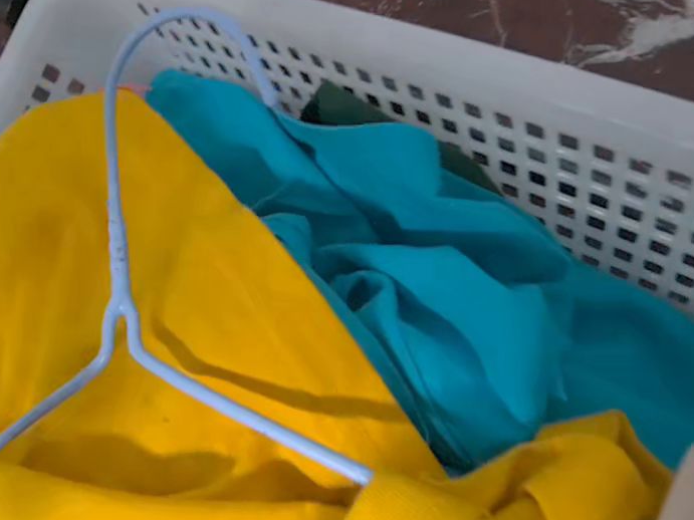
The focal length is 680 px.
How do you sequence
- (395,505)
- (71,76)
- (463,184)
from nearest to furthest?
(395,505)
(463,184)
(71,76)

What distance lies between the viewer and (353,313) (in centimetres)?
22.1

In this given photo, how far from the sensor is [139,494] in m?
0.192

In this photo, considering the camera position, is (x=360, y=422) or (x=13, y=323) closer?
(x=360, y=422)

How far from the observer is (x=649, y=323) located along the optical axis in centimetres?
24.8

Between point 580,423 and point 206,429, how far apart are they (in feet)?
0.354

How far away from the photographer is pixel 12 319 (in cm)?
25.2

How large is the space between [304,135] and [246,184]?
1.37 inches

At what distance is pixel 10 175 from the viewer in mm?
257

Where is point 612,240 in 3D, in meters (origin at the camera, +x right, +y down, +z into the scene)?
(0.086, -0.007, 0.233)

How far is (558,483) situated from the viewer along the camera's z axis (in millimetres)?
172

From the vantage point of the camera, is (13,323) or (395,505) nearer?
(395,505)

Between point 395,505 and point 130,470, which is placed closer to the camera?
point 395,505

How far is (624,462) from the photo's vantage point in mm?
170

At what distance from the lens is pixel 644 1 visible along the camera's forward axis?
0.301 meters

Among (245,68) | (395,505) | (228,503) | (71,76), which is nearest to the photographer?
(395,505)

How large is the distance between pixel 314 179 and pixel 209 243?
5.2cm

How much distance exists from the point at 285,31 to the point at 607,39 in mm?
148

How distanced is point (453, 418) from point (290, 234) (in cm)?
7.8

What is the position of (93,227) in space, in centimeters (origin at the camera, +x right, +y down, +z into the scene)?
(-9.7, -1.2, 25.0)

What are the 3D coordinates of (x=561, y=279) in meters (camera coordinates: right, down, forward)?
(0.070, 0.006, 0.233)

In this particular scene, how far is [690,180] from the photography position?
0.191 m

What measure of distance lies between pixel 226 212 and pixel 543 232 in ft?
0.359
